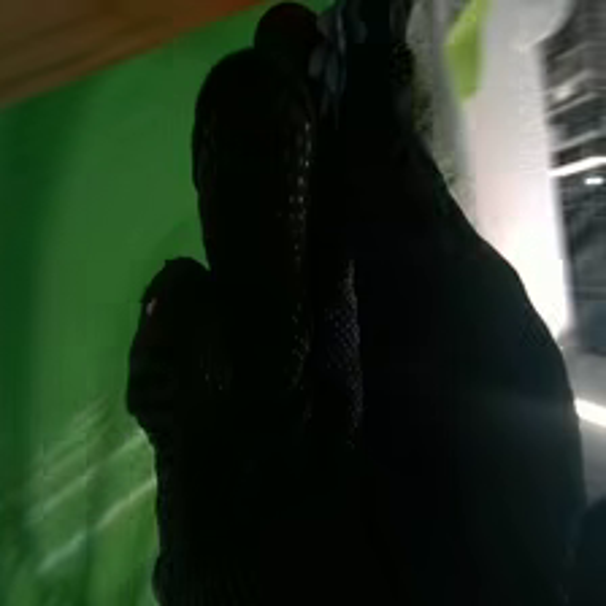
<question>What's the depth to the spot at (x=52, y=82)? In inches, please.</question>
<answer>13 in.</answer>
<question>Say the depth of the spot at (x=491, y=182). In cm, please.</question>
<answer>268 cm.</answer>
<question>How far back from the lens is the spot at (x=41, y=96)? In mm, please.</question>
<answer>366 mm.</answer>
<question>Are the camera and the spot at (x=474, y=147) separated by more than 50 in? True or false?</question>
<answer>True.</answer>
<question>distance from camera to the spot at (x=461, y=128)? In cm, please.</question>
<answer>270 cm.</answer>
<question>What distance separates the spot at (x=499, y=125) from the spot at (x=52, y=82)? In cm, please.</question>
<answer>307 cm.</answer>
